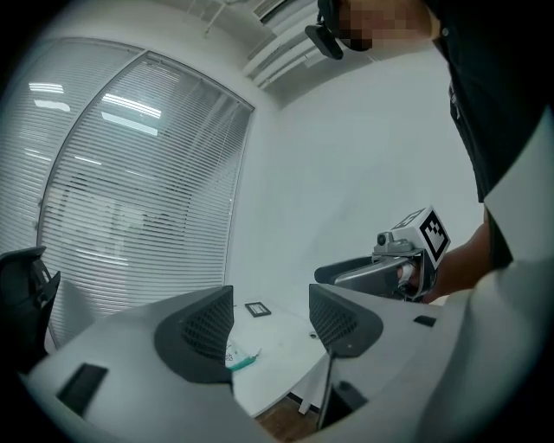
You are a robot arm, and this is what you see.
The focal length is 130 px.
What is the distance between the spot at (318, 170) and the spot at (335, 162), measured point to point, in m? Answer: 0.12
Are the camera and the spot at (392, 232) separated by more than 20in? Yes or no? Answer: No
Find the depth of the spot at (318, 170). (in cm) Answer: 80
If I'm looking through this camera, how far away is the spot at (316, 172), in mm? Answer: 814
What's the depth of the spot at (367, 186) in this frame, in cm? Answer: 59
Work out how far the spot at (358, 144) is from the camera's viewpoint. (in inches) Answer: 25
